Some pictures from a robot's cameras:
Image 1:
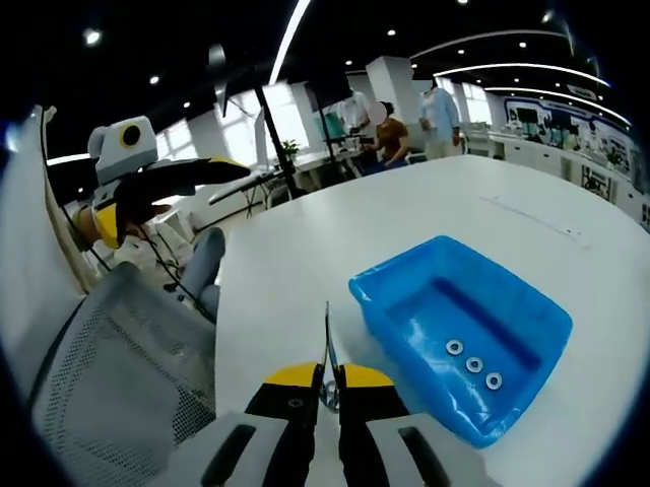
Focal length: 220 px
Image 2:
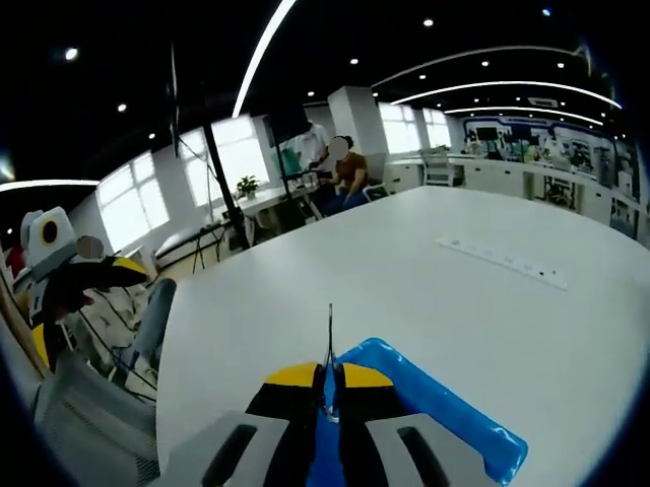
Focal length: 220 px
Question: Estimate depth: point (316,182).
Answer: About 212.4 centimetres

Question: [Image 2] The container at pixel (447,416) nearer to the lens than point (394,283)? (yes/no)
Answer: Yes

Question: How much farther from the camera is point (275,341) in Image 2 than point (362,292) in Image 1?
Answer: 10.0 centimetres

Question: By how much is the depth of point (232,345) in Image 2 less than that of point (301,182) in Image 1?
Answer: 248.8 centimetres

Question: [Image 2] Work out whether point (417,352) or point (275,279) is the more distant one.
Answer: Point (275,279)

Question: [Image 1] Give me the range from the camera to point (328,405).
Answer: About 13.9 centimetres

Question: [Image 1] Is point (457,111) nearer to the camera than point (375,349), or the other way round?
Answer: Point (375,349)

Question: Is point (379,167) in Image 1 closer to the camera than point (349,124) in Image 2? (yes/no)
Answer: Yes

